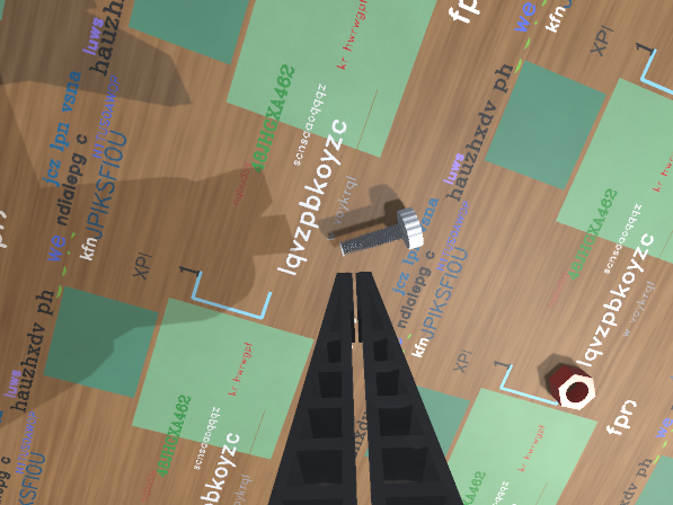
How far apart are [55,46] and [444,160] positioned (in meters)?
0.180

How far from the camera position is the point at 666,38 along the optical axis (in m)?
0.205

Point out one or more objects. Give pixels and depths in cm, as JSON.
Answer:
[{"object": "bolt", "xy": [403, 229], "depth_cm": 20.6}, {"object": "nut", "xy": [577, 392], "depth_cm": 24.5}]

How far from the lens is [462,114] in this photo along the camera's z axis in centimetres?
20.7

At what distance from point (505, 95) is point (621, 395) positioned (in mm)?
182

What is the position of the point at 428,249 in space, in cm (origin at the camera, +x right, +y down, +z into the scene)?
(4.7, -0.2, 22.3)

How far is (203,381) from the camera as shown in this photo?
231 millimetres

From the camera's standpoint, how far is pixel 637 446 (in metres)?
0.262

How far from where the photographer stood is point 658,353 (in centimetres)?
24.8

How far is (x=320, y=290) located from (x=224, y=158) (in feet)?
0.259

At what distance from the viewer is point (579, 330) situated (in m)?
0.240

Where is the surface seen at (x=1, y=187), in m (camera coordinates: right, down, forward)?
(-0.152, -0.030, 0.201)

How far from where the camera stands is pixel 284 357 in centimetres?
23.1

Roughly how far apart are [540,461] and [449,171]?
0.179 m

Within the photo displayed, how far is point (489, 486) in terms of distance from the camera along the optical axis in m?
0.261
